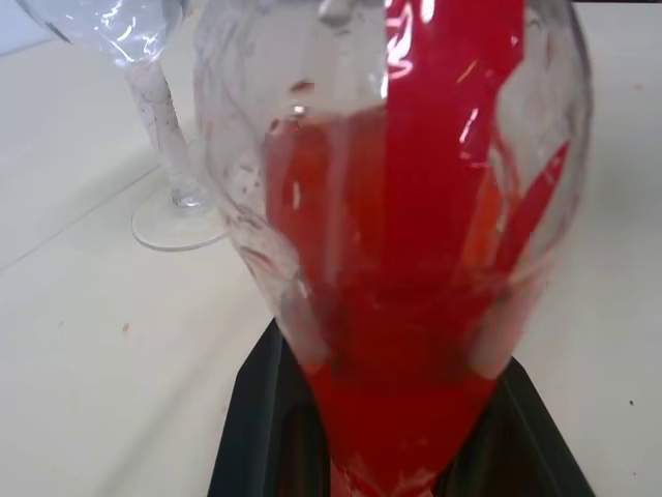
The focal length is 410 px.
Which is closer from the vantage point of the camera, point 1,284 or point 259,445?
point 259,445

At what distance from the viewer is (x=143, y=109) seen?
190 millimetres

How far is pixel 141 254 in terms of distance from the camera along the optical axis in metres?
0.221

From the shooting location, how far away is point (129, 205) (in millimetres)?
255

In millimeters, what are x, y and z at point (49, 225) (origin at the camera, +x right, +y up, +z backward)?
(-175, 15, -249)

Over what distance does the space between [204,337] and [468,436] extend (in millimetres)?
132

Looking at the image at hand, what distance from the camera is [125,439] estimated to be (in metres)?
0.145

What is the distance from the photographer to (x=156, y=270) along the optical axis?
0.210m

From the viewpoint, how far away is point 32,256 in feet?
0.745

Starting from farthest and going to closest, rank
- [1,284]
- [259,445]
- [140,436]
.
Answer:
[1,284] → [140,436] → [259,445]

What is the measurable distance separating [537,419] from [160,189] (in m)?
0.245

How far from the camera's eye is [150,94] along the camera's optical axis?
18.4 cm

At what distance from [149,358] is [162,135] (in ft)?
0.347

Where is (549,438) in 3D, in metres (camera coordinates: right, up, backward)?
(0.032, -0.028, -0.060)

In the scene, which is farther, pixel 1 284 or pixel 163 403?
pixel 1 284

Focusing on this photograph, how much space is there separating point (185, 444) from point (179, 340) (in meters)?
0.046

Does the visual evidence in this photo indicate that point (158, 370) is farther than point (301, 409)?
Yes

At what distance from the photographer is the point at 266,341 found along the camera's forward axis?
0.246 ft

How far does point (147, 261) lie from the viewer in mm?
216

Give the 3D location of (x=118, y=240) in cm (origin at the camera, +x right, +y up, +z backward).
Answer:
(-12.2, 0.5, -23.2)

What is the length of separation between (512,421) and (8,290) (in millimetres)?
243

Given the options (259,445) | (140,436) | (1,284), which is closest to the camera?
(259,445)
